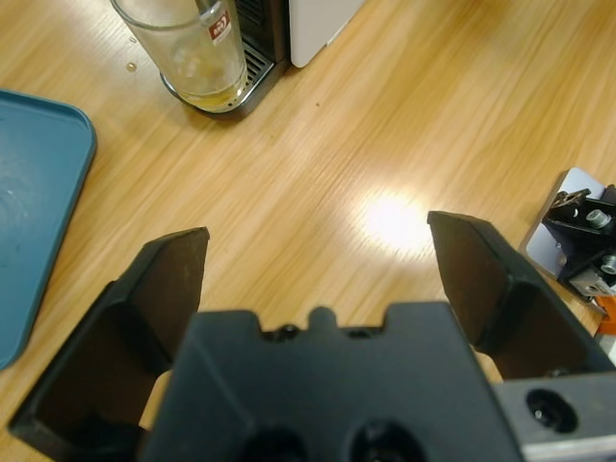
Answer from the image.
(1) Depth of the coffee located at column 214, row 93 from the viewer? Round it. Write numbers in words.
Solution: twenty-three centimetres
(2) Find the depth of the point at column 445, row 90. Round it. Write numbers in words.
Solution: twenty-nine centimetres
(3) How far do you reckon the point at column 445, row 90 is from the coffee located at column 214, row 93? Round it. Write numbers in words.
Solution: twenty-three centimetres
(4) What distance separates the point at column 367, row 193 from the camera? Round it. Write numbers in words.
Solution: twenty-seven centimetres
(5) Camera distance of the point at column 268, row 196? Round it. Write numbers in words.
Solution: twenty-six centimetres
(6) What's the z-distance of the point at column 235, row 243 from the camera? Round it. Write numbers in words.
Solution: twenty-six centimetres
